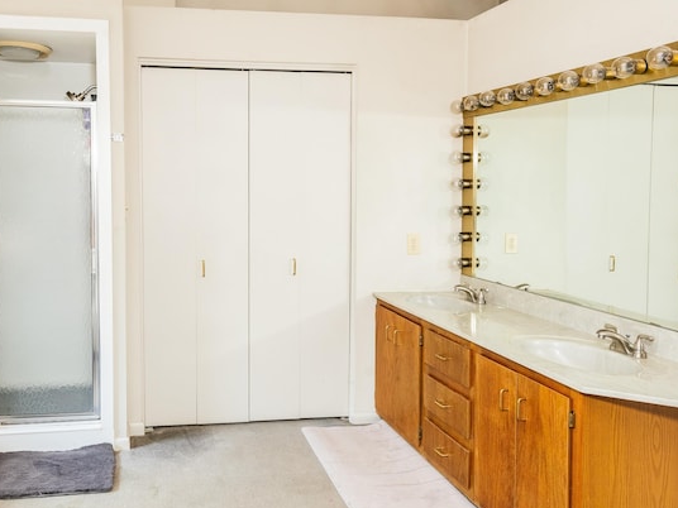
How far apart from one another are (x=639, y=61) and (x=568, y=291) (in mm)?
1034

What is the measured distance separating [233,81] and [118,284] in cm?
127

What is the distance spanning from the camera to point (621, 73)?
305 centimetres

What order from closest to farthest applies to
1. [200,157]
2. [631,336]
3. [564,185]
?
[631,336] < [564,185] < [200,157]

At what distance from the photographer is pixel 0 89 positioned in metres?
4.60

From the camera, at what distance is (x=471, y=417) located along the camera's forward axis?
328cm

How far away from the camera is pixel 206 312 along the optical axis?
454 centimetres

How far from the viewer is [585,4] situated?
133 inches

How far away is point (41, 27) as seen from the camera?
3992 mm

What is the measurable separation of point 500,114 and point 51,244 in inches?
93.5

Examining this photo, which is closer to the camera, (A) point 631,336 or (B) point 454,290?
(A) point 631,336

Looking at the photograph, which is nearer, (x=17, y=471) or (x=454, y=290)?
(x=17, y=471)

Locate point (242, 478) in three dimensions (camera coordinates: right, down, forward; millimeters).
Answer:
(-445, 1032, 3780)

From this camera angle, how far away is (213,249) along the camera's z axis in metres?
4.53

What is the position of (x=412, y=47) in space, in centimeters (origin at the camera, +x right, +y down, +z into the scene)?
(41, -115, 458)

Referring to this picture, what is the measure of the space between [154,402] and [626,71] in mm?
2956

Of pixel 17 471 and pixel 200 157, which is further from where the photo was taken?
pixel 200 157

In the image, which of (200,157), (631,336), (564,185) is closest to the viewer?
(631,336)

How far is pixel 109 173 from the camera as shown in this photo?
412 centimetres

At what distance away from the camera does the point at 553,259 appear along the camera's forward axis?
12.1 ft

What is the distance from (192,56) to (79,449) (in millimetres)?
2114

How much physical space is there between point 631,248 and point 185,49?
254 cm

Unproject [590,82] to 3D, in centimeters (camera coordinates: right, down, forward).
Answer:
(101, -69, 329)
